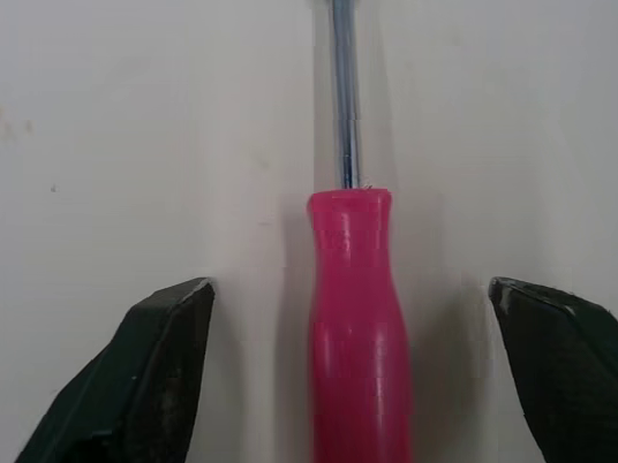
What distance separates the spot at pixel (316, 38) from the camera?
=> Approx. 118mm.
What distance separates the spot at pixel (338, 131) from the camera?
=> Approx. 113mm.
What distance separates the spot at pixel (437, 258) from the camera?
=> Approx. 106mm.
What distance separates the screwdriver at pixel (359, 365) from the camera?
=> Approx. 85mm.
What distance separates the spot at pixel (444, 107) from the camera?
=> Approx. 114mm.
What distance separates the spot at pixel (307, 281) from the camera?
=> Approx. 106mm.
